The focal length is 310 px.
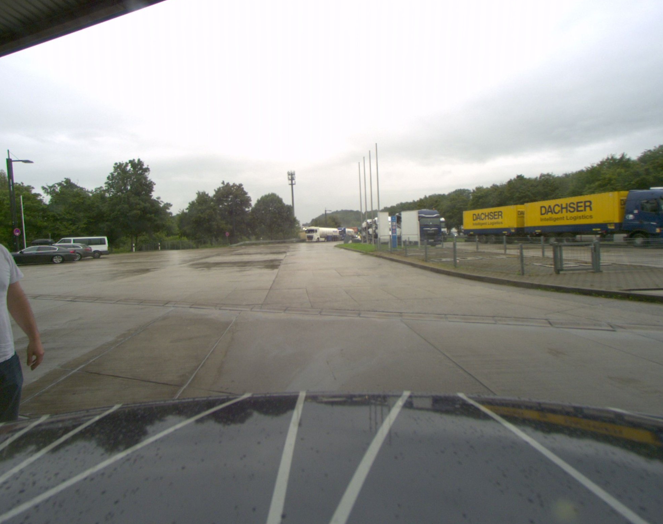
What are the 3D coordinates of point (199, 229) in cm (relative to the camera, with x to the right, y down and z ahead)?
(-2386, -579, 5254)

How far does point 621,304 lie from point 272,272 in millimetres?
10887

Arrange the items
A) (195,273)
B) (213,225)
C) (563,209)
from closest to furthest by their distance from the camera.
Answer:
(195,273), (563,209), (213,225)

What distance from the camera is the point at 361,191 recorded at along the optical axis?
3648 cm

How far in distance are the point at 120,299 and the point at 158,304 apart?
1.67 metres

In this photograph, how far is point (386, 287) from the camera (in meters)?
9.59

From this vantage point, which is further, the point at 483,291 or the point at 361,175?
the point at 361,175

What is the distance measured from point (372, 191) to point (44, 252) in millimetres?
28030

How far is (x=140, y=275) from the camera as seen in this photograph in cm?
1333

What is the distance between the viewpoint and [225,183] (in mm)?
59078

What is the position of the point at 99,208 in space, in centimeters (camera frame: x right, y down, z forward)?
(-3106, -701, 3777)

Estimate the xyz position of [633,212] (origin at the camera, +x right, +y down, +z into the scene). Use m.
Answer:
(20.14, -3.44, 22.70)

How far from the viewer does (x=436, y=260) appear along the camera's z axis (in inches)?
596

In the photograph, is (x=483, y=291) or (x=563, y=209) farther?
(x=563, y=209)

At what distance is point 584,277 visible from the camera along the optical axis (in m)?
9.60

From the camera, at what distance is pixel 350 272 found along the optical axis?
1334 centimetres

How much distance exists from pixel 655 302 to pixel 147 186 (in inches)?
1894

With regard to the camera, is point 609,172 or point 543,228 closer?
point 543,228

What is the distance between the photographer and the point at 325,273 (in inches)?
501

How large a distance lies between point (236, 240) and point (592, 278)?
2065 inches

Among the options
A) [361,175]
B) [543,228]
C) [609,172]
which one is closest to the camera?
[543,228]

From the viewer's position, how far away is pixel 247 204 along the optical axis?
188ft

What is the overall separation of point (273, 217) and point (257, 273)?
1969 inches
